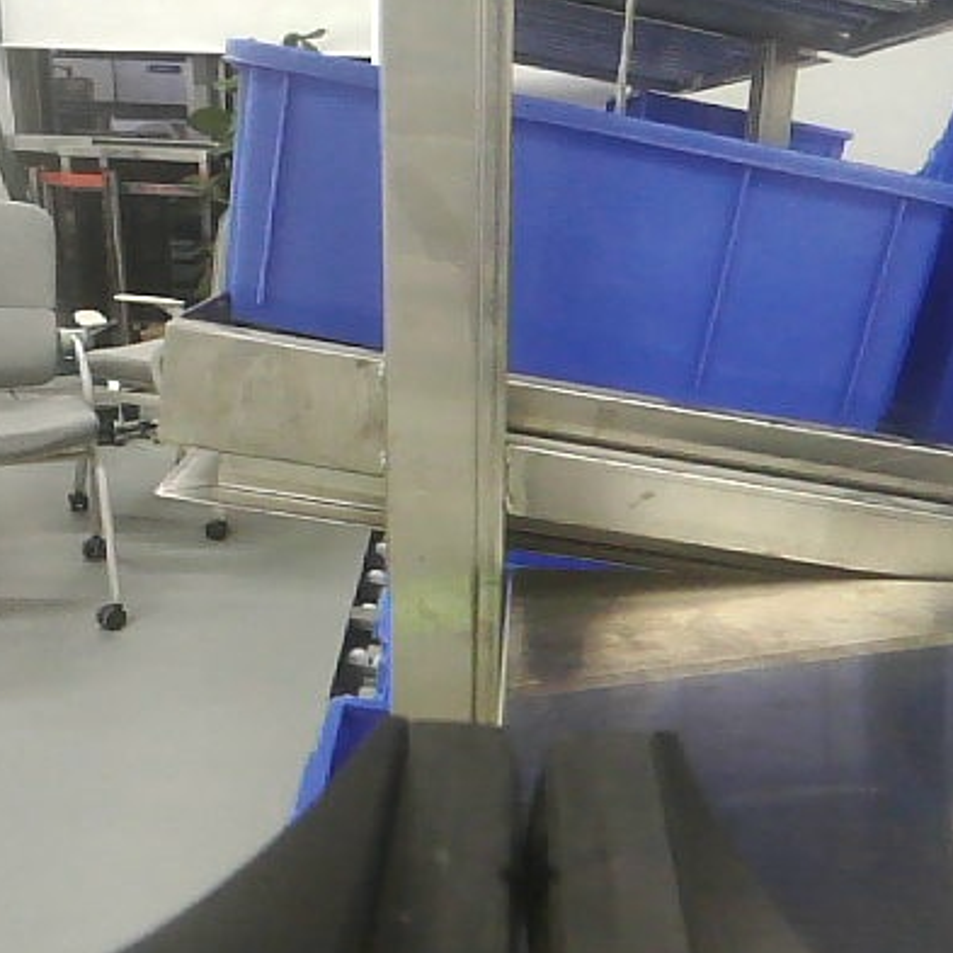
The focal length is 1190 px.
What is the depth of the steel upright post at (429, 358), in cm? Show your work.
Real size ≈ 6.2 cm
Opposite edges: (384, 358), (505, 358)
Apparent size = 505 − 384 = 121 px
Distance = focal length × real size / apparent size = 1190 × 6.2 / 121 = 61.0 cm
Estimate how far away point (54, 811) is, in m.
1.783
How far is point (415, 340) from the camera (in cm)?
61.0
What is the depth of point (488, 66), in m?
0.572
